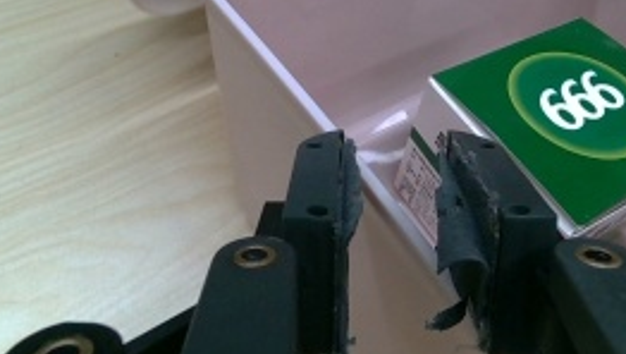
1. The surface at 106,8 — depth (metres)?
0.318 m
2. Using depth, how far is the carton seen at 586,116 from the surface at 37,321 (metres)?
0.224 m
